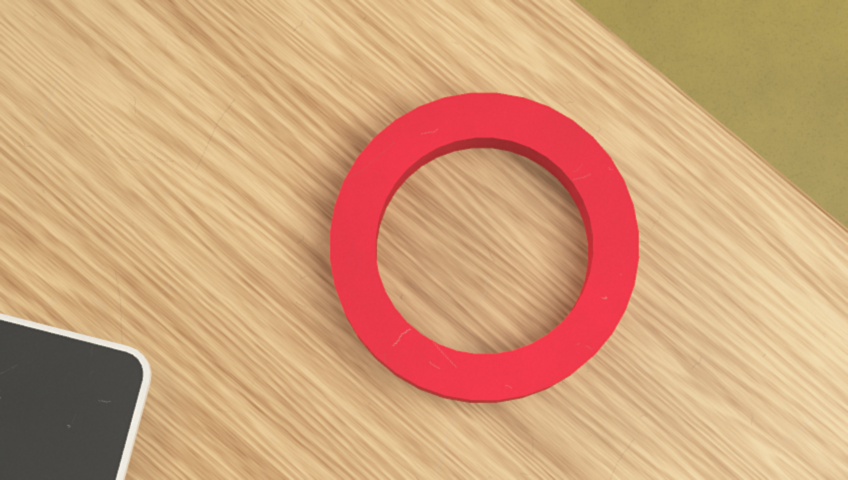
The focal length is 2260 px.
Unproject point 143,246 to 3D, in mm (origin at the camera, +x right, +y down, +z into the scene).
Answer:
(-101, 2, 811)

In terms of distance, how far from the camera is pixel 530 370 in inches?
30.82

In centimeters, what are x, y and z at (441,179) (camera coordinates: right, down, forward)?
(0.6, -2.2, 81.5)

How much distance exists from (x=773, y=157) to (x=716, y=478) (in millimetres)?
915

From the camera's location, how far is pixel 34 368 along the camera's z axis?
798 mm

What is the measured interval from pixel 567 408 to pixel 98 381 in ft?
0.55

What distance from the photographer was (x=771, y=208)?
0.81 m

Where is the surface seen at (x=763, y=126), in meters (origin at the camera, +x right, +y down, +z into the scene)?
(0.254, -0.085, 1.695)

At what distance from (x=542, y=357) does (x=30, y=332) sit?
7.12 inches

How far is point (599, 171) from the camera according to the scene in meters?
0.79

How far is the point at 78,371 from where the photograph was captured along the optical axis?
79.8cm

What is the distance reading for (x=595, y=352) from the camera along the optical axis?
2.571ft

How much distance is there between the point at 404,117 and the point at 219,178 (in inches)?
2.88

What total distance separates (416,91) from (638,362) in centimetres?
12.6

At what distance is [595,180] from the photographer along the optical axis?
2.594ft

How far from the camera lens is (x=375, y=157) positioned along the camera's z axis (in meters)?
0.79

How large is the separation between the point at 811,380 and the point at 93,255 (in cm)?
26.1

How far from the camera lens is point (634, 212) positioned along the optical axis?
0.79 m
